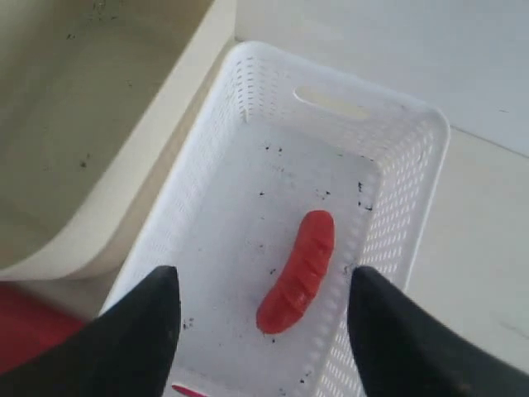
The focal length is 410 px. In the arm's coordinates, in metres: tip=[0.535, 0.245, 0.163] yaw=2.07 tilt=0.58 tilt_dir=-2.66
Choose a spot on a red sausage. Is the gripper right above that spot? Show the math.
Red sausage: pixel (289, 298)
Spot straight below the gripper: (255, 284)
Gap right in the image ≈ 0.024 m
Gap up in the image ≈ -0.008 m
Image right, in the arm's axes = (cos(yaw), sin(yaw)) = (cos(2.07), sin(2.07)) = (-0.479, 0.878)
Image up, in the arm's axes = (-sin(yaw), cos(yaw)) = (-0.878, -0.479)
Move = gap right × image right + gap up × image up = 0.024 × (-0.479, 0.878) + (-0.008) × (-0.878, -0.479) = (-0.004, 0.025) m
New position = tip + move = (0.535, 0.245) + (-0.004, 0.025) = (0.531, 0.270) m
Distance to move = √((-0.004)² + 0.025²) = 0.025 m
Lined up (within 0.02 m)? 0.025 ≥ 0.02, so no
